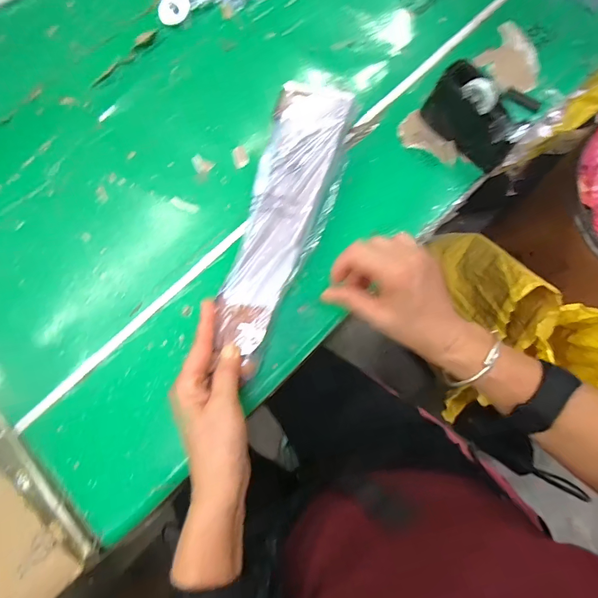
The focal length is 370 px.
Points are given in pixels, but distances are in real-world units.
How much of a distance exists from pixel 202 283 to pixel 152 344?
0.085 m

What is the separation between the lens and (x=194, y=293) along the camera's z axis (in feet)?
1.375

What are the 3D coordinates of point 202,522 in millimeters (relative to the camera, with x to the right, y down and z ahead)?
(-71, 165, 276)

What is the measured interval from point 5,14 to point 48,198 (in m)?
0.285

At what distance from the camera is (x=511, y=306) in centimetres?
59.9

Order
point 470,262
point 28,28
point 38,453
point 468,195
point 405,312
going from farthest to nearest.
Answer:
point 470,262 → point 28,28 → point 468,195 → point 38,453 → point 405,312

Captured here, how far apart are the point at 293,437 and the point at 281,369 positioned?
0.173 m

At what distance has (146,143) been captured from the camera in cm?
45.5

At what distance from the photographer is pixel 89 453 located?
1.245ft

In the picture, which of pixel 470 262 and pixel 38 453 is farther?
pixel 470 262

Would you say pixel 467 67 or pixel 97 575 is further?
pixel 97 575

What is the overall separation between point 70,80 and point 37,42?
7.7cm

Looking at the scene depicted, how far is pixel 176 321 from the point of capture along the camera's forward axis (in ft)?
1.344

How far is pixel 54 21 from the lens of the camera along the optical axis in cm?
49.2

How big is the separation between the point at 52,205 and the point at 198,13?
313mm

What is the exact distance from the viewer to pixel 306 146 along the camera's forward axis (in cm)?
39.8

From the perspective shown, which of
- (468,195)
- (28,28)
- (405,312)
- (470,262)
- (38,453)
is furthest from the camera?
(470,262)

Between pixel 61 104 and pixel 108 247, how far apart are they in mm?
203

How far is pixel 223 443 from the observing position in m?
0.298

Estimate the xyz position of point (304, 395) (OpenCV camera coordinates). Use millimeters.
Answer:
(8, 140, 543)

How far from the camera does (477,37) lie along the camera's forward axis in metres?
0.476

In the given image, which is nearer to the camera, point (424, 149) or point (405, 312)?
point (405, 312)

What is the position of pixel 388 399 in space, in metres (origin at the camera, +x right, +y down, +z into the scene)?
(0.128, 0.144, 0.534)
